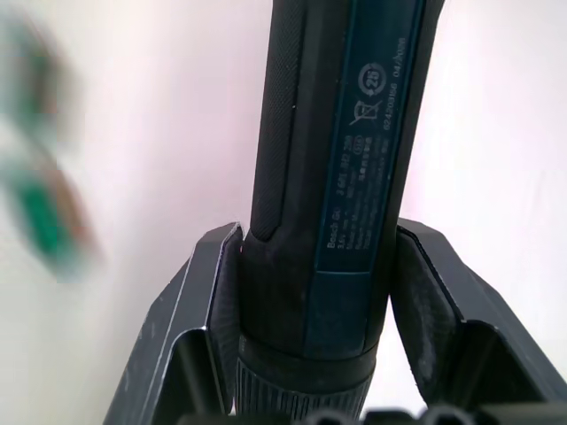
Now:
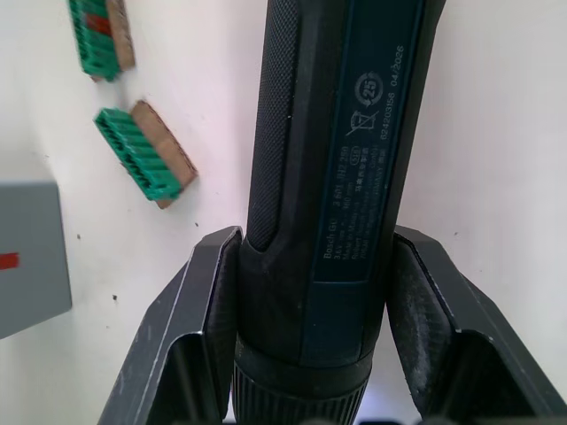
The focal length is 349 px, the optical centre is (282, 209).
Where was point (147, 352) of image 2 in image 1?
on the gripper
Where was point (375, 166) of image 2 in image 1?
on the gripper
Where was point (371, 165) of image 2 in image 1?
on the gripper
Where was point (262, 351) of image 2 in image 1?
on the gripper
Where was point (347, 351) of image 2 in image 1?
on the gripper
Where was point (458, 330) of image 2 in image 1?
on the gripper
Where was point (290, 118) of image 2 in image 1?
on the gripper
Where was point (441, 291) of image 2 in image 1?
on the gripper
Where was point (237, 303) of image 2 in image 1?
on the gripper
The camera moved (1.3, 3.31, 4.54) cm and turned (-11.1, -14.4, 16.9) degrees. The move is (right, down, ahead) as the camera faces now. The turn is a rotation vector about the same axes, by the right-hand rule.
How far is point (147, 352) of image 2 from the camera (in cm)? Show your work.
In image 1: it moves with the camera, so can't triangulate
Depth ≈ 5.8 cm
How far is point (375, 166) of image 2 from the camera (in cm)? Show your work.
In image 1: it moves with the camera, so can't triangulate
Depth ≈ 6.7 cm
